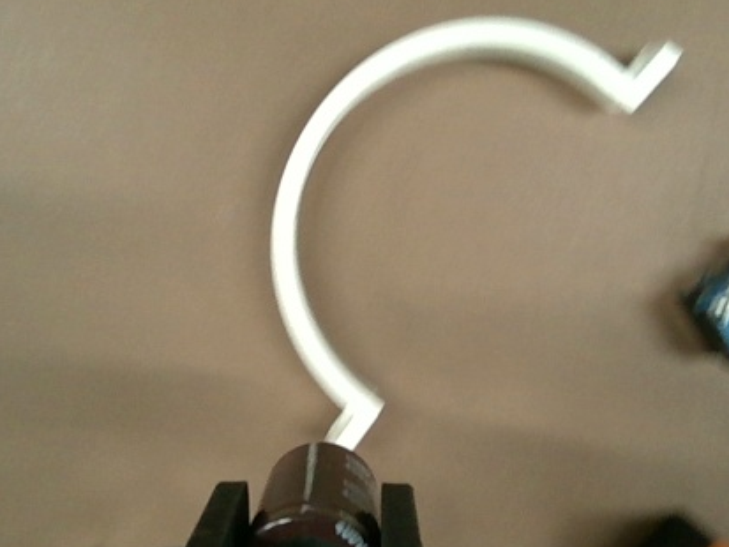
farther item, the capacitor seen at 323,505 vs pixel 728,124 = Pixel 728,124
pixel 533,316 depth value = 27.8 cm
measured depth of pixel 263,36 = 26.7 cm
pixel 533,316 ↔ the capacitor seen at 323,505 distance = 16.4 cm
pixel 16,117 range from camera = 26.6 cm
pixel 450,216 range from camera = 27.4 cm
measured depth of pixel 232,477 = 28.2 cm
